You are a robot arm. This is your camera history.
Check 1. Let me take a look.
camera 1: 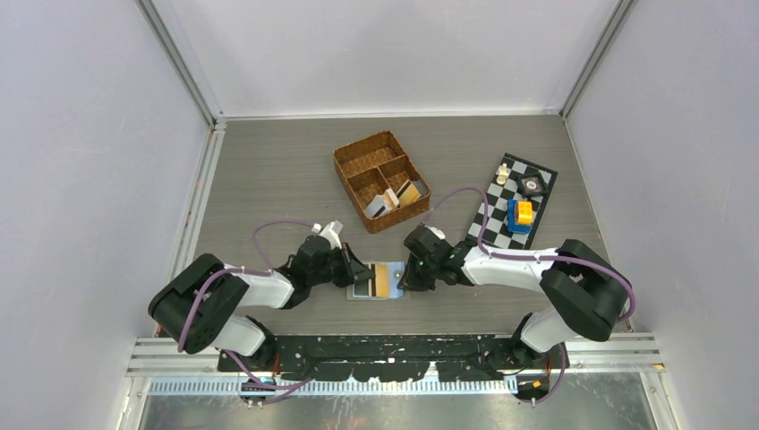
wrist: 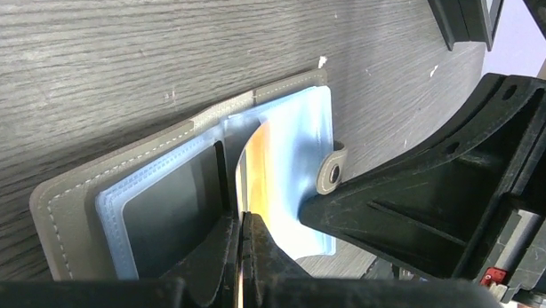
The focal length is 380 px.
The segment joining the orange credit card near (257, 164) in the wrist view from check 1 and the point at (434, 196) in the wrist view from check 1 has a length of 3.4 in.
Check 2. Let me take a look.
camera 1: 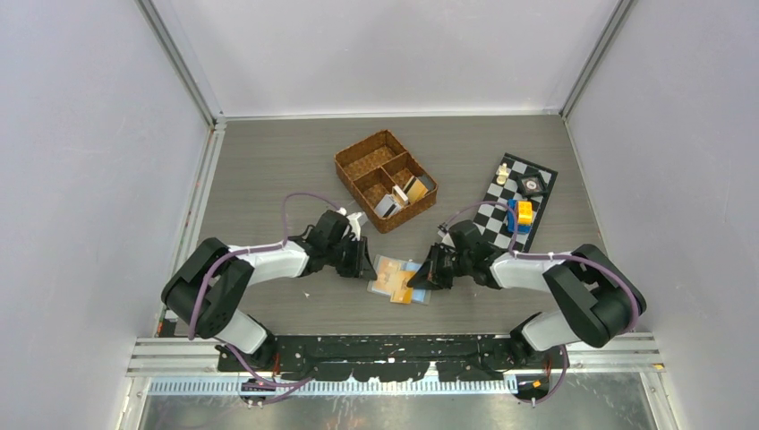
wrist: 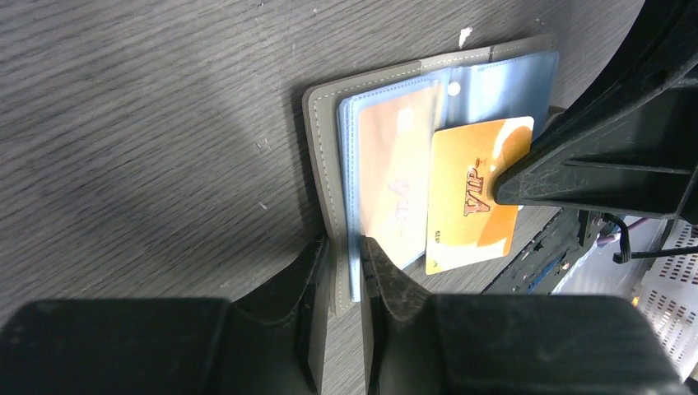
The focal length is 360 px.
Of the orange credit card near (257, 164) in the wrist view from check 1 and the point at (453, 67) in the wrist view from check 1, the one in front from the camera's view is the orange credit card near (257, 164) in the wrist view from check 1.
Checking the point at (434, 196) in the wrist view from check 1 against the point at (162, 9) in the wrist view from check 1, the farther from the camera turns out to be the point at (434, 196) in the wrist view from check 1.
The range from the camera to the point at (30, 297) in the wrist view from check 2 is 3.7 in.
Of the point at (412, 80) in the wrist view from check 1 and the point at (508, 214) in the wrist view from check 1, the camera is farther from the point at (412, 80) in the wrist view from check 1.
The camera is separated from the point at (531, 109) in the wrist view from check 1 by 6.6 in.
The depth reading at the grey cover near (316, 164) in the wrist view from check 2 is 5.1 in.
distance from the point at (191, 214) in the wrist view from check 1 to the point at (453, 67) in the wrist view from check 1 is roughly 16.7 in
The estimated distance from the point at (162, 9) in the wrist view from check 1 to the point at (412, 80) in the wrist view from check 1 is 10.9 in.
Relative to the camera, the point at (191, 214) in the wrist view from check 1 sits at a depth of 5.8 in.
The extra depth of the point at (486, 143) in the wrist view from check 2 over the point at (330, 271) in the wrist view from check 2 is 1.0 in.
